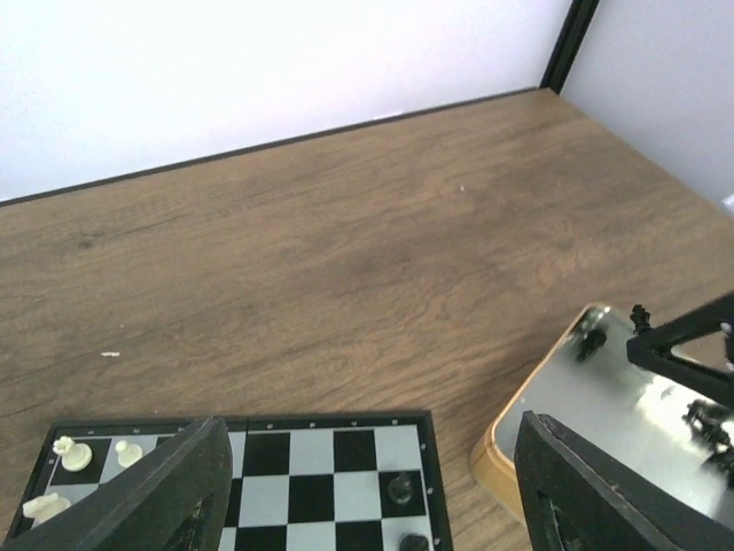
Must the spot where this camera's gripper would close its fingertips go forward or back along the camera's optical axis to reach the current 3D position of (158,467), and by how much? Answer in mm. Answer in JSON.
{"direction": "back", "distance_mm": 26}

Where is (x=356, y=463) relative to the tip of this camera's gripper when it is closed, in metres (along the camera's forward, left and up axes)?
(0.230, 0.012, -0.099)

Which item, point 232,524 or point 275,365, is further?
point 275,365

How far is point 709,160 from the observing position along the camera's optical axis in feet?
2.064

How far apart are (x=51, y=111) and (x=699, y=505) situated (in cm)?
69.8

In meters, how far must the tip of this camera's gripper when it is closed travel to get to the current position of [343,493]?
0.246

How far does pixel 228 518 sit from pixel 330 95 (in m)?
0.528

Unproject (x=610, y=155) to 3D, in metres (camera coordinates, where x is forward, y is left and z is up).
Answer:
(0.648, -0.347, 0.180)

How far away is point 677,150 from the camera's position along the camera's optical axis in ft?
2.175

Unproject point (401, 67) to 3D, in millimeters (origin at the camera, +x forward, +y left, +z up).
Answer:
(646, -44, 306)

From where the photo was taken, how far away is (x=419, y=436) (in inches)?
13.47

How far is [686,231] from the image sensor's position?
551 mm

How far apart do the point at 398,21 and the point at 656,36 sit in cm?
38.0

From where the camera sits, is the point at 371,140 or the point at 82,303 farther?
the point at 371,140

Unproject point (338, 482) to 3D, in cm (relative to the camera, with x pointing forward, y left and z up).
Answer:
(31.6, 2.3, -14.3)

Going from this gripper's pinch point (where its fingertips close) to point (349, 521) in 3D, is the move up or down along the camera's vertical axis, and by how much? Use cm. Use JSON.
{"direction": "down", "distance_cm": 12.8}

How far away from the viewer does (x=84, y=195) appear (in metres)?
0.506

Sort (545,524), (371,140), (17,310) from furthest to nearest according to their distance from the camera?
1. (371,140)
2. (17,310)
3. (545,524)

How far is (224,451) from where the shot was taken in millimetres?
93

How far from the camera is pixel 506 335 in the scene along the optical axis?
0.429 m

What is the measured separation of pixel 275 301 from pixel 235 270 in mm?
58

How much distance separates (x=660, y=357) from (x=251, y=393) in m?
0.297

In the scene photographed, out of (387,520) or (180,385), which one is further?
(180,385)

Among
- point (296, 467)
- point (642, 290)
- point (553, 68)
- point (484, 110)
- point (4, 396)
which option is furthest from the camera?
point (553, 68)

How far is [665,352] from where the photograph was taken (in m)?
0.283

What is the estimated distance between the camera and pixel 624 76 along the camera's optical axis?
2.301 feet

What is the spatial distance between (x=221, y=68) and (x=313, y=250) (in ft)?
0.820
